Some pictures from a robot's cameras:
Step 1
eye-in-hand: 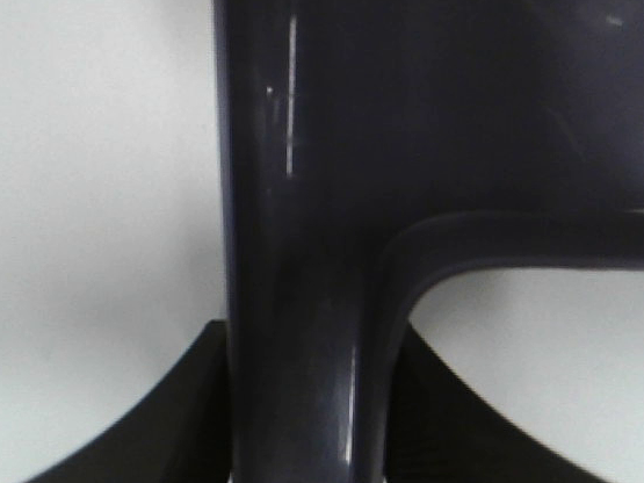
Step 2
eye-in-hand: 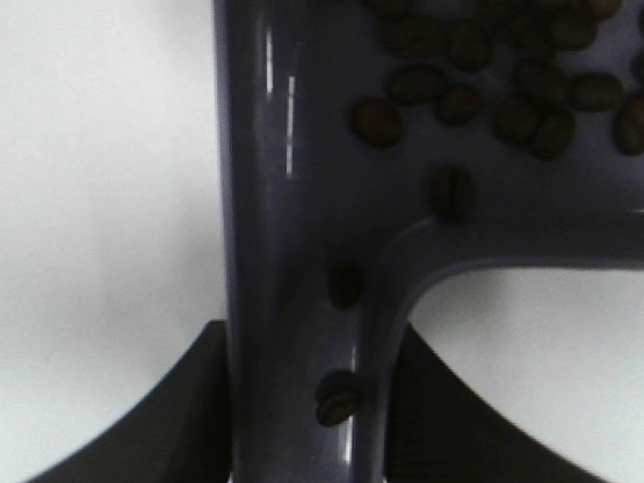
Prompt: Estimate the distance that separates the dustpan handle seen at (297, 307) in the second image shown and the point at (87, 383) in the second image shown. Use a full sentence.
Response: From the dustpan handle seen at (297, 307) in the second image shown to the point at (87, 383) in the second image shown it is 5.5 centimetres.

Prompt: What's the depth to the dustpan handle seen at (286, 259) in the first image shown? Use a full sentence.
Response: Looking through the camera, the dustpan handle seen at (286, 259) in the first image shown is about 13.1 centimetres away.

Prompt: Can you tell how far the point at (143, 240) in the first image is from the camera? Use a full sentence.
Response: Measured from the camera, the point at (143, 240) in the first image is 12.5 centimetres away.

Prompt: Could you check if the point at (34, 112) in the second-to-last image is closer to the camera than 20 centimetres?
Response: yep

